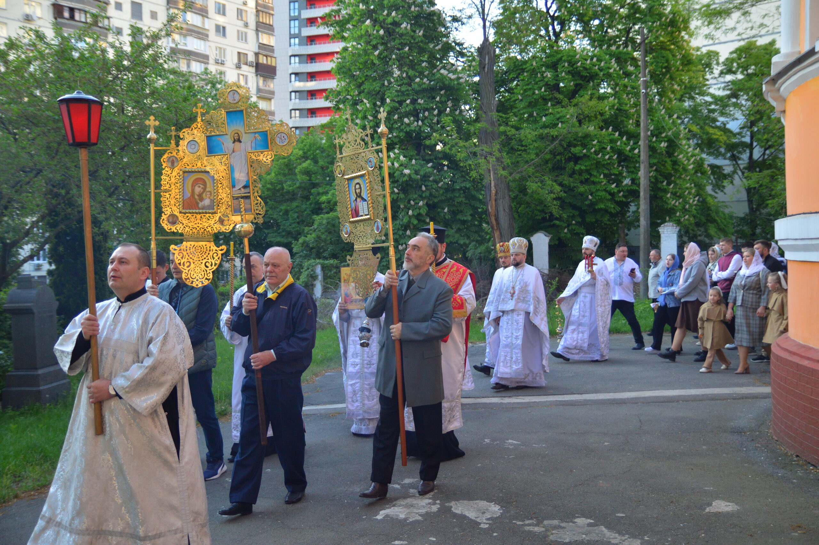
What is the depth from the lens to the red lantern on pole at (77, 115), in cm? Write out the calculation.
Edge pixels: (80, 90), (80, 146)
Real span across the line of sight ≈ 33.4 cm
Span in pixels = 146 − 90 = 56 px
Focal length ≈ 700 px
Depth = focal length × real span ÷ span in pixels = 700 × 33.4 ÷ 56 = 417.5 cm
